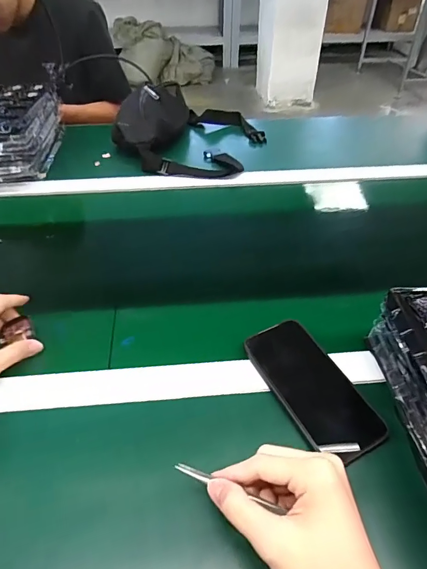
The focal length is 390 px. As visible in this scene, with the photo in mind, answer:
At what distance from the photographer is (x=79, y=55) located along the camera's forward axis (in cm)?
105.7

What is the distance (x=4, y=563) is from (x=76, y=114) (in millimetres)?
1069

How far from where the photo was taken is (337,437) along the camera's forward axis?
1.220ft

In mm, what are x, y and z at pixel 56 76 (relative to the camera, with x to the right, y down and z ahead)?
(-436, -578, 1074)

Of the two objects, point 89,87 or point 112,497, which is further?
point 89,87

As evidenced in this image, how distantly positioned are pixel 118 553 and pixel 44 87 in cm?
88.9

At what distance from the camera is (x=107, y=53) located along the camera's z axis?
3.523ft

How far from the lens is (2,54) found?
106.0 centimetres

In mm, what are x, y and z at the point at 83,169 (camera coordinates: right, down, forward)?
(-267, -235, 792)

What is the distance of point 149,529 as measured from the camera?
0.556 m

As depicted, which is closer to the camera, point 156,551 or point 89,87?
point 156,551

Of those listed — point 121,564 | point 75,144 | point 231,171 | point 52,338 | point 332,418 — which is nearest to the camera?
point 332,418

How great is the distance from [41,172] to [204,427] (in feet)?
1.909

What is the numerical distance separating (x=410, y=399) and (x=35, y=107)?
810 millimetres

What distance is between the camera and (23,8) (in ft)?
3.144

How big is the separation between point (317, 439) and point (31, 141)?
69.2 centimetres

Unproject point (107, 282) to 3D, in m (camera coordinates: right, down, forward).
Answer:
(-0.271, -0.006, 0.989)

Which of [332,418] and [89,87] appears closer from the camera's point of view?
[332,418]

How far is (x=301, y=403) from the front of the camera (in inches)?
15.46

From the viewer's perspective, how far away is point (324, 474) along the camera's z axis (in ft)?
0.912

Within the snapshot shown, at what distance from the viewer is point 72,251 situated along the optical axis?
3.133 feet

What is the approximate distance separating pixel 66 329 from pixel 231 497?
0.959ft

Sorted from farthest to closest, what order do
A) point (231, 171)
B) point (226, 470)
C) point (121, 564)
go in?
1. point (231, 171)
2. point (121, 564)
3. point (226, 470)
